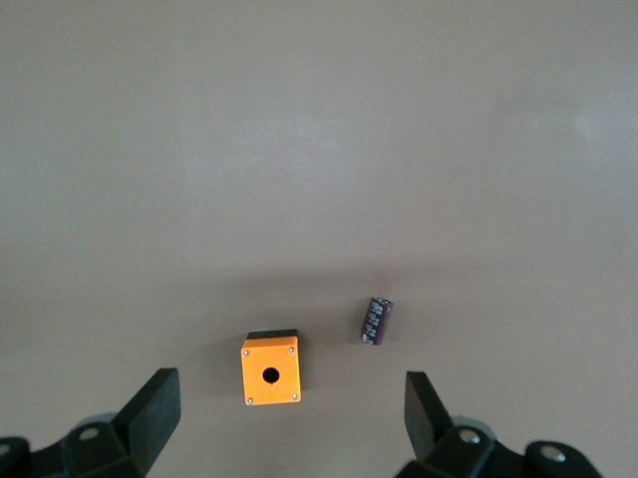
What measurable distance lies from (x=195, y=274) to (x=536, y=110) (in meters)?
0.53

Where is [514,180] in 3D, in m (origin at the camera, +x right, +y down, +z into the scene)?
(0.275, -0.085, 0.546)

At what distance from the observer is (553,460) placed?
0.09 m

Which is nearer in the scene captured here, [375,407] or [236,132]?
[236,132]

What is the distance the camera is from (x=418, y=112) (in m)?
0.53

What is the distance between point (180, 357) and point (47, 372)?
7.53 inches

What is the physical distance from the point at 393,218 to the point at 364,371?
0.750ft

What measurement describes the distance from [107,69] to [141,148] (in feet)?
0.37

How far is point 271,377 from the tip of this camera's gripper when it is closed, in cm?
36.4

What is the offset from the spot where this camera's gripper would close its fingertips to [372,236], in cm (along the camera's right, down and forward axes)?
(8.2, -6.5, 38.2)

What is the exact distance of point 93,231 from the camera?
0.53m

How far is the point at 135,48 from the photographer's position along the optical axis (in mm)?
508

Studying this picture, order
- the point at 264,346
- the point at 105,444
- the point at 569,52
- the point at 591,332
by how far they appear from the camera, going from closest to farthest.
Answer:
the point at 105,444
the point at 264,346
the point at 569,52
the point at 591,332

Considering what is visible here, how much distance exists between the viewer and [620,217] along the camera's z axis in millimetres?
558

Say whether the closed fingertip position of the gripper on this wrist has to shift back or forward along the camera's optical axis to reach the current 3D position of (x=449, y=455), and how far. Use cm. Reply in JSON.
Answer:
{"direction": "back", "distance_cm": 6.6}

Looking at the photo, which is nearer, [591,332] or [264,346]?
[264,346]

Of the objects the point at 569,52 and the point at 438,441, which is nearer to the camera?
the point at 438,441

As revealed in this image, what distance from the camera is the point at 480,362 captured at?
22.51 inches

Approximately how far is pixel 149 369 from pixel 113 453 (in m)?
0.51

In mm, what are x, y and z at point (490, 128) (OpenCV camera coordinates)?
(237, -157, 537)

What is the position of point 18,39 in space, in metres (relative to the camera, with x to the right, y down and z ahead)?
(-0.395, -0.263, 0.500)

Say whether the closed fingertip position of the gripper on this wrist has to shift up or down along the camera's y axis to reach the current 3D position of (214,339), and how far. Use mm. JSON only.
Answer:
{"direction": "down", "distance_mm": 82}

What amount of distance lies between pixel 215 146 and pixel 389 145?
23.8 centimetres

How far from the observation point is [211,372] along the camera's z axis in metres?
0.56

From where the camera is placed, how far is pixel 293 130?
0.53 meters

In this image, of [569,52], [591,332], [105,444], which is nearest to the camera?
[105,444]

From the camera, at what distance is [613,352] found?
22.79 inches
